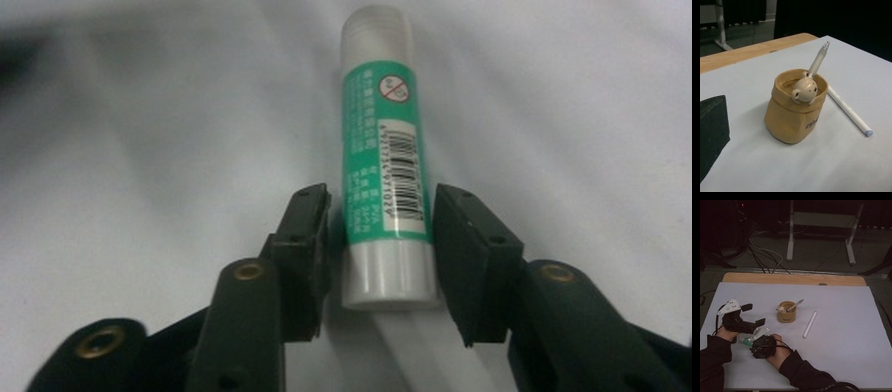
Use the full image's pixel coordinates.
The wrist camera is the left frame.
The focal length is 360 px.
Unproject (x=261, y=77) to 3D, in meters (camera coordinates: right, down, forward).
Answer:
(-0.033, -0.046, 0.138)

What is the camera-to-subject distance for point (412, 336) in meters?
0.100

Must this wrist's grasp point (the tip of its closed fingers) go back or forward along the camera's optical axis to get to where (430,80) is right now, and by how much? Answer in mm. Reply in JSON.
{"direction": "forward", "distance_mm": 27}

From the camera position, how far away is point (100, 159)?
12.2 centimetres

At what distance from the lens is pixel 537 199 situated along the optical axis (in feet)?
0.389

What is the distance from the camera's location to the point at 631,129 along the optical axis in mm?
131

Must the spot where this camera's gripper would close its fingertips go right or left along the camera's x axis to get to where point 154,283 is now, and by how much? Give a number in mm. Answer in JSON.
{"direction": "left", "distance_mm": 66}

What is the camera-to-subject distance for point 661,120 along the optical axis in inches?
5.26

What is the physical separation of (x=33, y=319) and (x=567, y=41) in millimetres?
215

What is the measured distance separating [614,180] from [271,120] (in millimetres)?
123

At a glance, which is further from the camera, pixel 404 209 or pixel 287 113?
pixel 287 113

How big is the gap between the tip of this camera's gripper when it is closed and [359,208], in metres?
0.029

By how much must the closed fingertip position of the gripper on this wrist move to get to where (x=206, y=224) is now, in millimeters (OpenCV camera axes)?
(-53, 3, 1)

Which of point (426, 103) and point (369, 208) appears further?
point (426, 103)

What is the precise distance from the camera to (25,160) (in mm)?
121

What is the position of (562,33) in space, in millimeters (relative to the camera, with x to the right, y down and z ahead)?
(93, -70, 152)

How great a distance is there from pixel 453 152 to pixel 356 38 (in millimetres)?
52

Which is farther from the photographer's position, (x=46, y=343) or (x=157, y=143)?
(x=157, y=143)

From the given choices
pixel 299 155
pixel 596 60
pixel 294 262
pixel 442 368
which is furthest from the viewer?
pixel 596 60

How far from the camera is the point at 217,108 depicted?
132mm

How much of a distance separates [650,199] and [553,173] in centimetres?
3.2

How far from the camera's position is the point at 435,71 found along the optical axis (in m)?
0.141

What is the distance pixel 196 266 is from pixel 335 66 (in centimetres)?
9.1

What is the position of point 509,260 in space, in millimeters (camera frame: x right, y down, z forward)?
(31, 12, 67)

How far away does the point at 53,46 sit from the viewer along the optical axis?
14.2 cm

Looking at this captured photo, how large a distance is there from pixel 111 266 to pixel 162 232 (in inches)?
0.67

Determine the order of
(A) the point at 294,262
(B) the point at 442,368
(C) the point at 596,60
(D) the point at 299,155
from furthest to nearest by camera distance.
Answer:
(C) the point at 596,60 > (D) the point at 299,155 > (B) the point at 442,368 > (A) the point at 294,262
